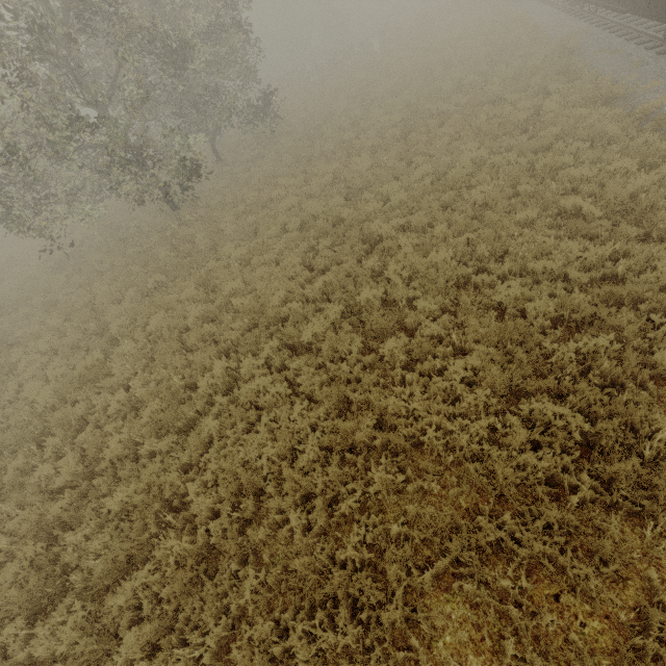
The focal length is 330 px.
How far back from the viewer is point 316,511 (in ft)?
16.9

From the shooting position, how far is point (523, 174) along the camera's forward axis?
9141mm

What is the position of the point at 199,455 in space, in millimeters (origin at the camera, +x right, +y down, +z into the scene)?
(-2610, 2387, 6500)

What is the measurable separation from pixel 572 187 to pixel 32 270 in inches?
945

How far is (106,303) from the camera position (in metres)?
12.5

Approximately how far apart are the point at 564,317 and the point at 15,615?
424 inches

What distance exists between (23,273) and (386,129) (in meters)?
19.8

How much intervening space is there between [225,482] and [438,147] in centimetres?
1362

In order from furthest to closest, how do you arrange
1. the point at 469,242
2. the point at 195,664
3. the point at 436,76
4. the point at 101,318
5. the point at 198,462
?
the point at 436,76 > the point at 101,318 > the point at 469,242 > the point at 198,462 > the point at 195,664

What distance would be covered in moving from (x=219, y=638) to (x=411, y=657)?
8.14ft

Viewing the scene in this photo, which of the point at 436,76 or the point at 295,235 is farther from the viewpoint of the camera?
the point at 436,76

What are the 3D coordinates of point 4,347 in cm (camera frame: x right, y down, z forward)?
(-1207, 52, 1224)

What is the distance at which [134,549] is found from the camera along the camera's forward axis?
5.24 m

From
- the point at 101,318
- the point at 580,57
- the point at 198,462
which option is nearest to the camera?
the point at 198,462

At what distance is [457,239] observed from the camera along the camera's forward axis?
8.50 metres

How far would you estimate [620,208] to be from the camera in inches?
316

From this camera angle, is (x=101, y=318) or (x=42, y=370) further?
(x=101, y=318)

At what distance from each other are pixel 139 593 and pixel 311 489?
279cm

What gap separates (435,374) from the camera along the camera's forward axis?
6.42 metres

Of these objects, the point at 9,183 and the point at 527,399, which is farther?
the point at 9,183

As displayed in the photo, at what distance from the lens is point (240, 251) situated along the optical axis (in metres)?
11.5

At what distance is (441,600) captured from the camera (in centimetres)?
414

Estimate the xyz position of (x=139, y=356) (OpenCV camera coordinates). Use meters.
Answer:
(-5.29, 0.64, 9.12)
